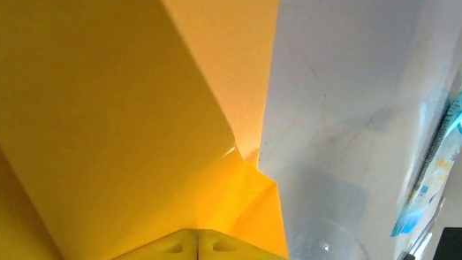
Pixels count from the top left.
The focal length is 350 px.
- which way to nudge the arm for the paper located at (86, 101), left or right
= left
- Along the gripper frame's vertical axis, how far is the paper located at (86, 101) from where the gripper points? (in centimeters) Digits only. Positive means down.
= -5
